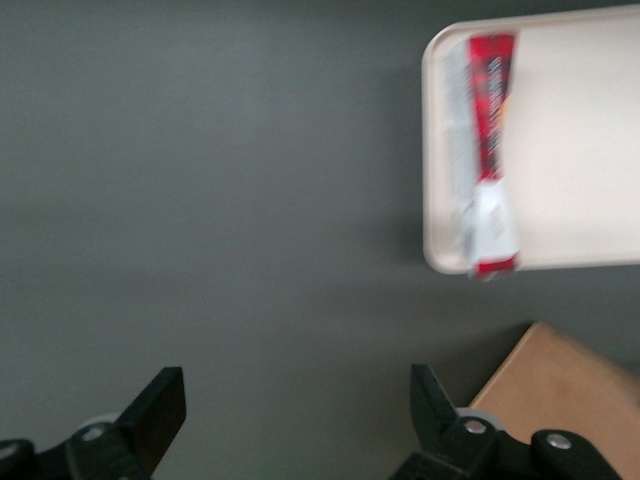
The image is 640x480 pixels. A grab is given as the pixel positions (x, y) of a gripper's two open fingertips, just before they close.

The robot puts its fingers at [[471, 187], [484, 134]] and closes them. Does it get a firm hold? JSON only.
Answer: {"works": false, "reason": "too_narrow"}

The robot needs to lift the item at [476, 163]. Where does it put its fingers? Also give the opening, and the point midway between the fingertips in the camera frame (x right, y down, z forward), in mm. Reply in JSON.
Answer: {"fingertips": [[451, 165], [505, 157]], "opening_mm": 49, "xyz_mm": [146, -79, 363]}

